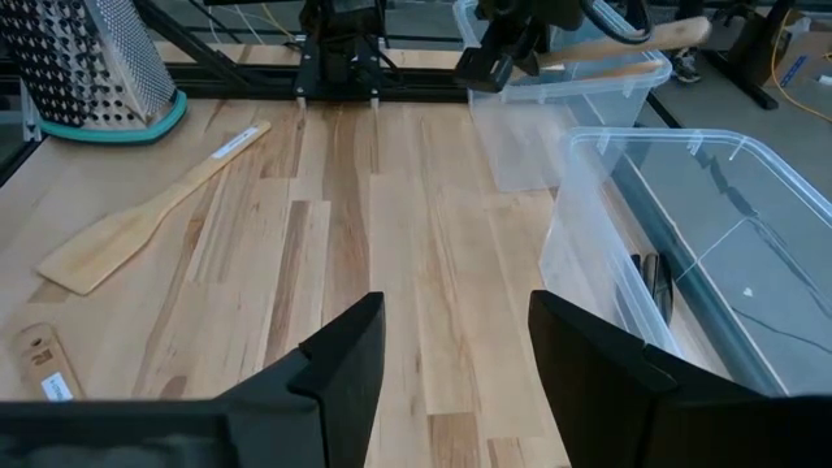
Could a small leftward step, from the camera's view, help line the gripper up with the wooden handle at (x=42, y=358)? Yes.
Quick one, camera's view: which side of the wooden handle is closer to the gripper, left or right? Right.
